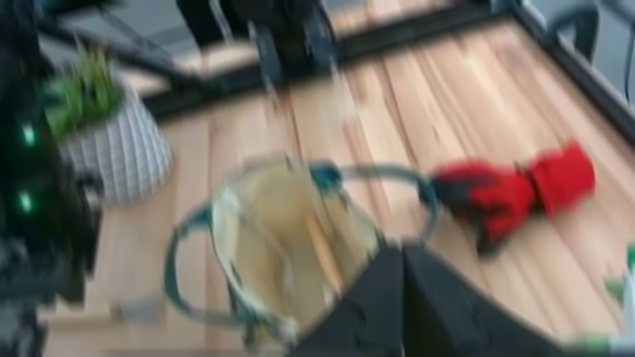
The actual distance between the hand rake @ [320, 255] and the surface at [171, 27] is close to 2822 mm.
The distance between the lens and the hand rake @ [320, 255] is 490 mm.
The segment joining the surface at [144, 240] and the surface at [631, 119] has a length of 630 mm.
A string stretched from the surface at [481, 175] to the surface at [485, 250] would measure 78 mm.
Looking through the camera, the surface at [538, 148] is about 535 mm away.
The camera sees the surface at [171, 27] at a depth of 2949 mm.
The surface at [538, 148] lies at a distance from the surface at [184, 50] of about 2511 mm.
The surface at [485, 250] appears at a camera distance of 454 mm.
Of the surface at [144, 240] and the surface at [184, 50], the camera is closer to the surface at [144, 240].
